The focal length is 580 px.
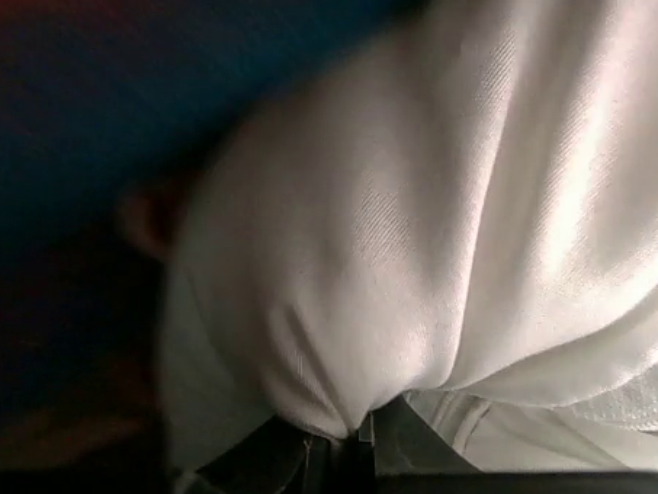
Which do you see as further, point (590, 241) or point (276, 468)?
point (590, 241)

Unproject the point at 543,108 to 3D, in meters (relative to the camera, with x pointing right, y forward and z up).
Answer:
(0.035, 0.093, 0.023)

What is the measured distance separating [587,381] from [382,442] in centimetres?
6.3

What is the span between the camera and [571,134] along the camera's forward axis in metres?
0.092

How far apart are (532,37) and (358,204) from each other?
0.038 meters

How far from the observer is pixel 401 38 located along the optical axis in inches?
3.83

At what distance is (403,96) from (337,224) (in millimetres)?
24

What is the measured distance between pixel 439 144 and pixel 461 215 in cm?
1.2

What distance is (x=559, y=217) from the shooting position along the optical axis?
0.313ft

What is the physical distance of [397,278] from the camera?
0.093 metres

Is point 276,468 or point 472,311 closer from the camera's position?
point 276,468

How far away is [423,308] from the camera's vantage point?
0.310ft

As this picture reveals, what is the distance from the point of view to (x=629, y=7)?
0.296ft

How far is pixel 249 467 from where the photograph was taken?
0.251 feet

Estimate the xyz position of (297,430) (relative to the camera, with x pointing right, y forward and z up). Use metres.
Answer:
(-0.005, 0.092, -0.030)

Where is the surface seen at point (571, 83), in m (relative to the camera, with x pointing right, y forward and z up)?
(0.039, 0.091, 0.026)

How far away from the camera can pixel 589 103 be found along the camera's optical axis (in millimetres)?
92

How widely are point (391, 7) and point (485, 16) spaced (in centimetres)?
1.6

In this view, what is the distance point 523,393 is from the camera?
12.5cm

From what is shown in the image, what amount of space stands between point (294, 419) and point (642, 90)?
3.17 inches
